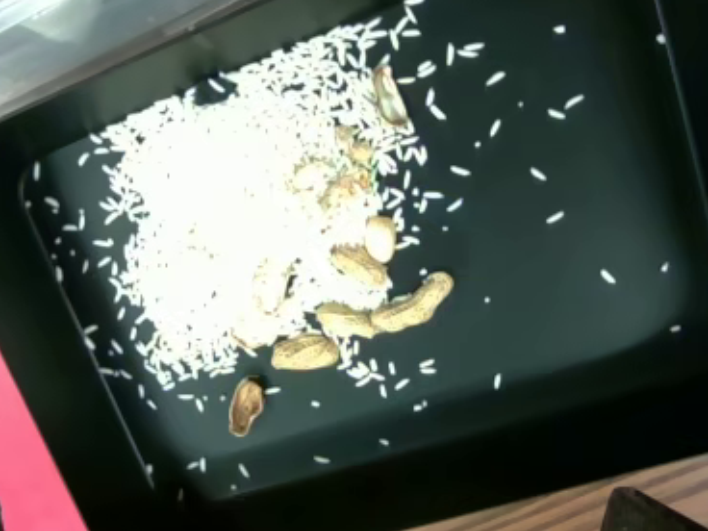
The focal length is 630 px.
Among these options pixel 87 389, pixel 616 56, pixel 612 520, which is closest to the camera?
pixel 612 520

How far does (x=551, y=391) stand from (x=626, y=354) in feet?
0.102

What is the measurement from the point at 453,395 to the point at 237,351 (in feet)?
0.292

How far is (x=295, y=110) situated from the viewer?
23.2 cm

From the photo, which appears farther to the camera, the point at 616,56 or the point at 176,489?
the point at 176,489

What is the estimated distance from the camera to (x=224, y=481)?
26.7 cm

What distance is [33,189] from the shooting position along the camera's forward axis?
244 mm

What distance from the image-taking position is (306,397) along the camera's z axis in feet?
0.839

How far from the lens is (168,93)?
0.230m

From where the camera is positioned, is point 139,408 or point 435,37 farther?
point 139,408

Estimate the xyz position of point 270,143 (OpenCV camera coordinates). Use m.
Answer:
(-0.032, -0.046, 0.234)

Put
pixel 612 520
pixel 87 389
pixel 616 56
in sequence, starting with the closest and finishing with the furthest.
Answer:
pixel 612 520, pixel 616 56, pixel 87 389

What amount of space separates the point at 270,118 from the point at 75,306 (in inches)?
4.48

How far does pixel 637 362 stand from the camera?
0.248m

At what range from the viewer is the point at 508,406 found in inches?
9.98

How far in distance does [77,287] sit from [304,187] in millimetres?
105

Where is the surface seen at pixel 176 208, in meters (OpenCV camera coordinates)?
(-0.070, -0.022, 0.241)

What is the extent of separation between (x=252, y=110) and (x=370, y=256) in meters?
0.070

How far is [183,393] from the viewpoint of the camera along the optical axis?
10.17 inches

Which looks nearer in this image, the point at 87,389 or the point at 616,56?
the point at 616,56

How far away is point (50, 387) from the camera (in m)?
0.233

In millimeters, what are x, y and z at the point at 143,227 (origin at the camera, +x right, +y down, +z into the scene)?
(-84, -15, 244)

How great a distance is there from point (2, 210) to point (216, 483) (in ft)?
0.475
